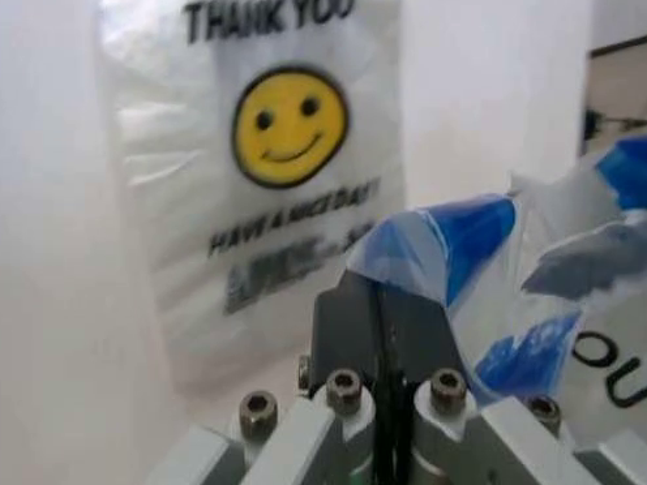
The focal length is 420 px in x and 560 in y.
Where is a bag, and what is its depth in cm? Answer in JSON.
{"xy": [252, 73], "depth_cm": 39.2}
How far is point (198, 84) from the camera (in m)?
0.362
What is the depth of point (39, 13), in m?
0.322
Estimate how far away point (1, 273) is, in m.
0.349
